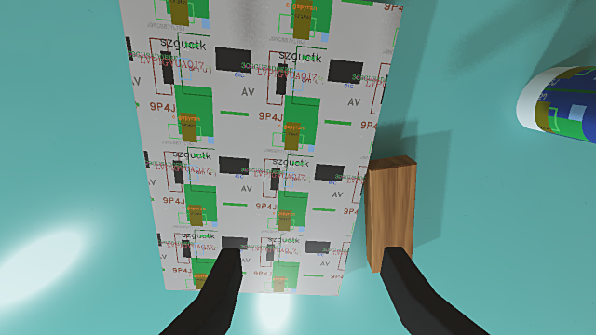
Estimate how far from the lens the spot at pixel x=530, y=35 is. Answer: approx. 16.6 cm
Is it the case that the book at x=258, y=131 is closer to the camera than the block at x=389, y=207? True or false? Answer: true
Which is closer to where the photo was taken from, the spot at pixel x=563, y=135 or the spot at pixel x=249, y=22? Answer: the spot at pixel x=249, y=22
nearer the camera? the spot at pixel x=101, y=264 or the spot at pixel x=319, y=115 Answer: the spot at pixel x=319, y=115
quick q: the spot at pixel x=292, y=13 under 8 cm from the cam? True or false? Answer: false
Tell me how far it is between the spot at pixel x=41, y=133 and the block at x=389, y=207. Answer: approx. 27.9 cm
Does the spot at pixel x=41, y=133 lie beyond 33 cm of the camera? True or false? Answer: false
